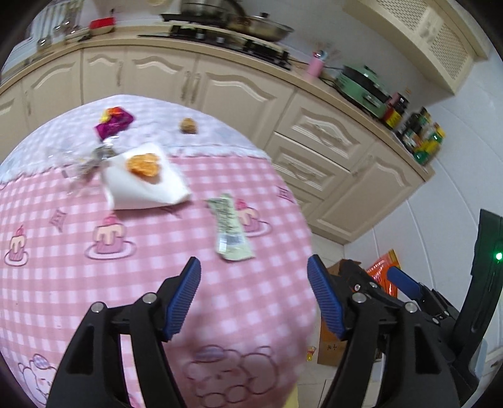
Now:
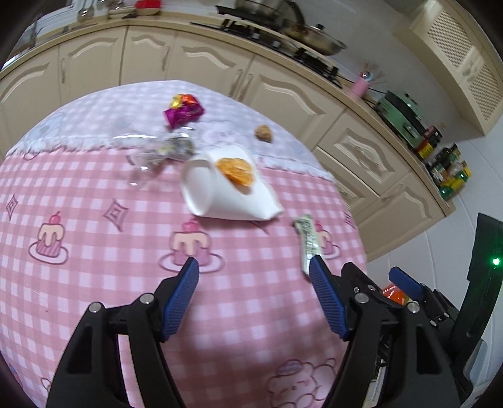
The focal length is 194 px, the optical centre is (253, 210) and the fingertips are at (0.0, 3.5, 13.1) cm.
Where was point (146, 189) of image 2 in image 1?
[80, 195]
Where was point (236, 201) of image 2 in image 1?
[140, 191]
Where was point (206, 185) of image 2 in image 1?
[110, 182]
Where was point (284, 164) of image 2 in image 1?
[205, 150]
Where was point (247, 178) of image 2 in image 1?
[155, 169]
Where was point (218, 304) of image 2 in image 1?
[129, 286]
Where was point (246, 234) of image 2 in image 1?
[158, 220]
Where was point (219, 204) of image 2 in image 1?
[123, 196]
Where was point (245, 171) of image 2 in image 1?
[154, 163]
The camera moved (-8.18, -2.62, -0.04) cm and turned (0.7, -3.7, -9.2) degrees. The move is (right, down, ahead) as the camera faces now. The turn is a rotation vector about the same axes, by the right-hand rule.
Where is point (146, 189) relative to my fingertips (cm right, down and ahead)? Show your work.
Same point in image 1: (80, 195)
Lens distortion: too large to triangulate
Estimated depth ≈ 17.3 cm
Right of the camera ≈ -10.7 cm
Down from the camera ≈ -2.1 cm
From the fingertips = (right, down, depth) - fingertips = (-10.7, -2.1, 17.3) - (0.0, 3.5, 13.1) = (-10.7, -5.6, 4.2) cm
Is that point where the fingertips would close? no
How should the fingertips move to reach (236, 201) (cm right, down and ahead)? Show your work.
Same point in image 1: (140, 191)
Lens distortion: too large to triangulate
Estimated depth ≈ 17.2 cm
Right of the camera = (x - centre x) · depth / focal length = (236 - 253) · 17.2 / 194 = -1.5 cm
Down from the camera = (y - centre y) · depth / focal length = (201 - 210) · 17.2 / 194 = -0.8 cm
From the fingertips = (right, down, depth) - fingertips = (-1.5, -0.8, 17.2) - (0.0, 3.5, 13.1) = (-1.5, -4.3, 4.1) cm
Is that point where the fingertips would close? no
